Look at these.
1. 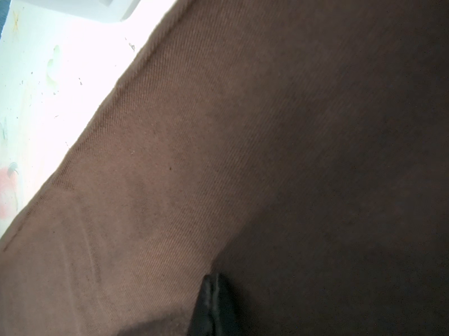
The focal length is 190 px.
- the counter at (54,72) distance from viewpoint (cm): 18.7
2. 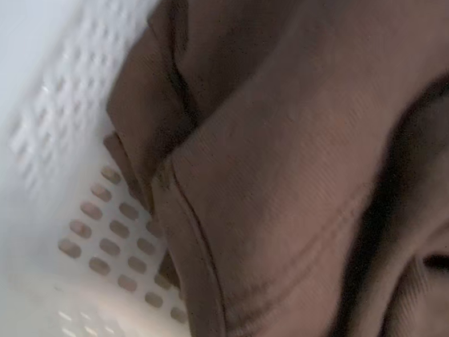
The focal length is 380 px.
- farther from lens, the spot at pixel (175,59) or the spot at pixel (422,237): spot at pixel (175,59)
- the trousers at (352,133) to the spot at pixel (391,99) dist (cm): 1.8
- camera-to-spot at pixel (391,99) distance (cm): 12.8
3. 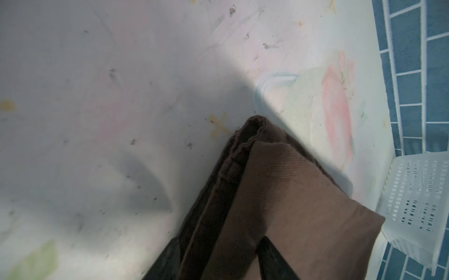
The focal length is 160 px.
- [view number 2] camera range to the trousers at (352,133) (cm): 12.1
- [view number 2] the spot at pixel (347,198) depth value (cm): 12.5
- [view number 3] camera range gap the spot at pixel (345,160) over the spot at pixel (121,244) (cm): 18.1
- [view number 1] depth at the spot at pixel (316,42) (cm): 7.6
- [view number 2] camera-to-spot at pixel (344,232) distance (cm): 12.7
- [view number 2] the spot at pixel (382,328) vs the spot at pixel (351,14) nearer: spot at pixel (351,14)
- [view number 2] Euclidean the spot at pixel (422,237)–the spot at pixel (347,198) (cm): 2.8
